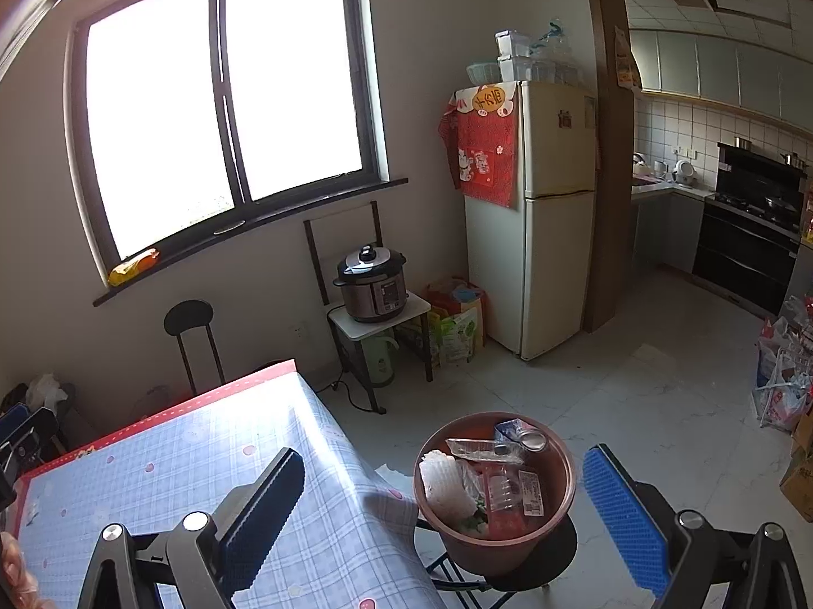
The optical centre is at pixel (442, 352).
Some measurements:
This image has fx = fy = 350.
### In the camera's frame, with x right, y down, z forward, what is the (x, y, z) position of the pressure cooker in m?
(-0.278, -0.266, 1.310)

